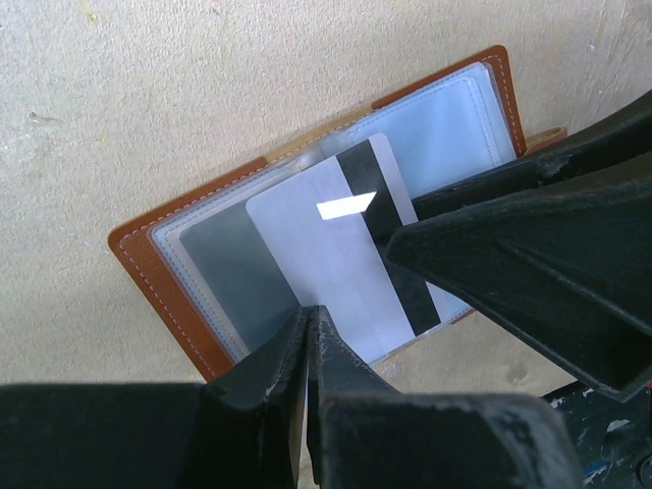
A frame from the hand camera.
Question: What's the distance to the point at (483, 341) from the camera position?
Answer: 7.7 in

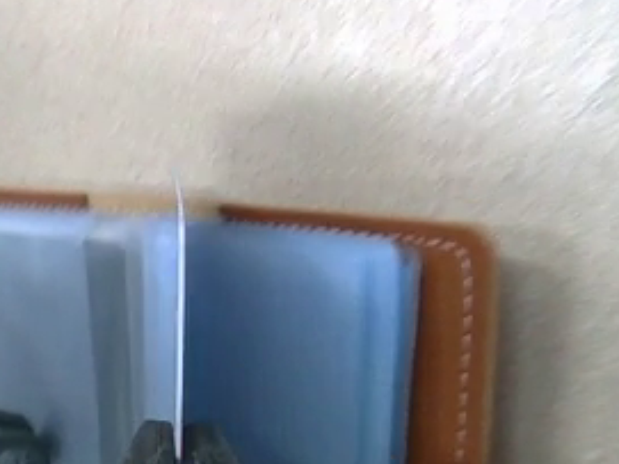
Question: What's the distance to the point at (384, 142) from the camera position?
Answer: 6.2 in

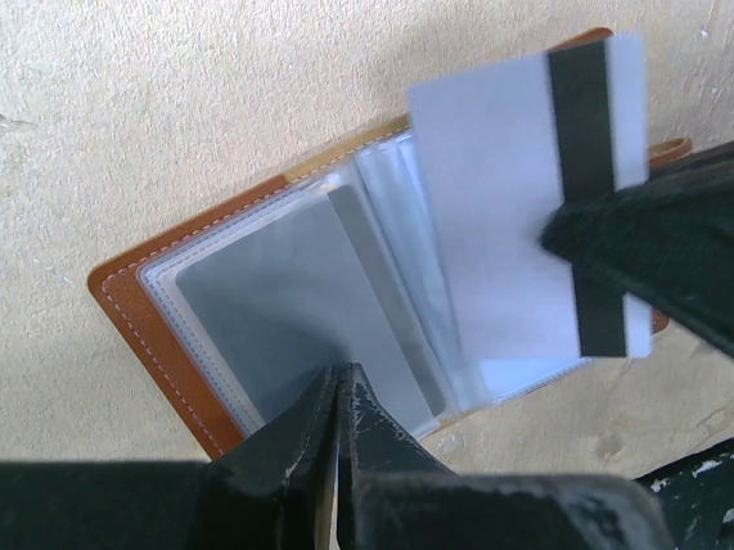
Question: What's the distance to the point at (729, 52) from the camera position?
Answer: 6.9 in

